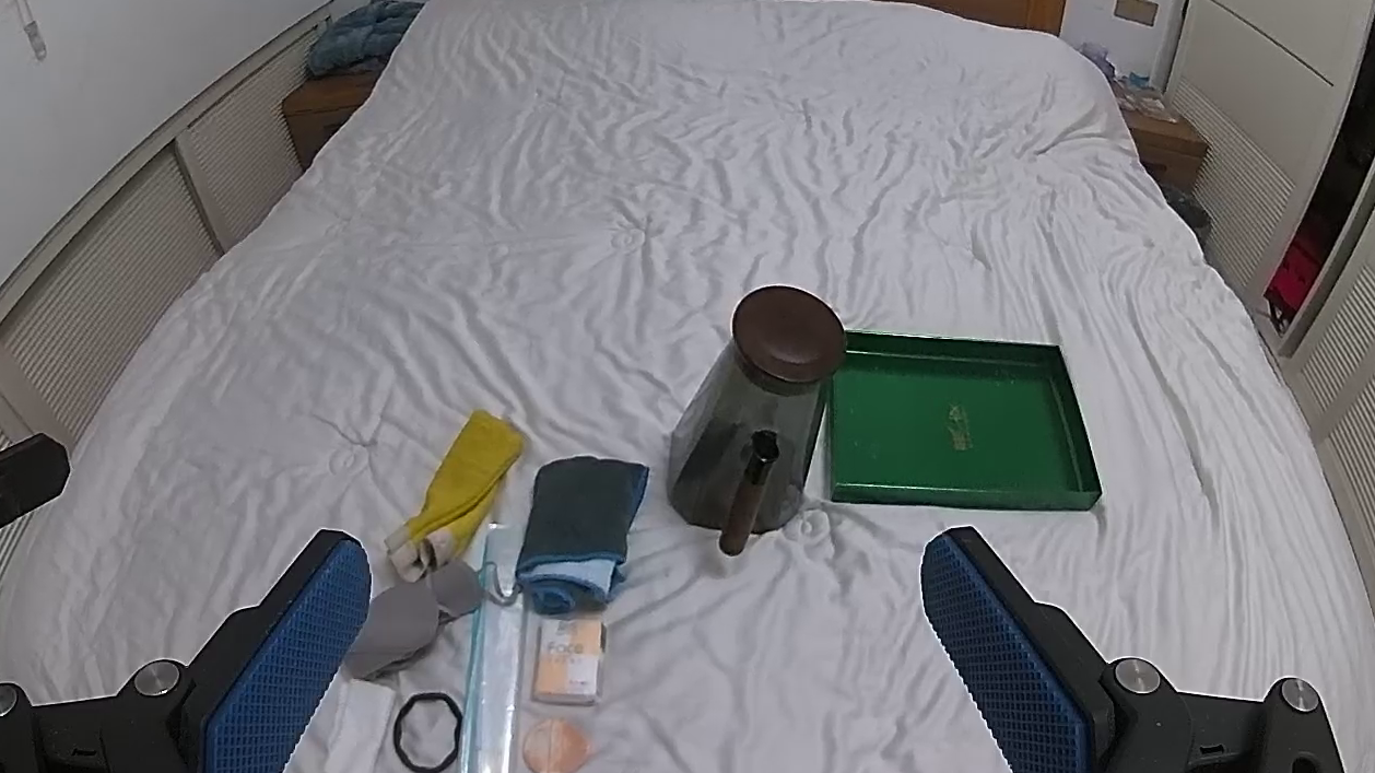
The blue cloth seen at (584, 499) has a width of 4 inches.
A string stretched from the green tray seen at (930, 420) to the white bedcover seen at (554, 202) would measure 27 inches.
The range from the camera to the white bedcover is 45 inches.
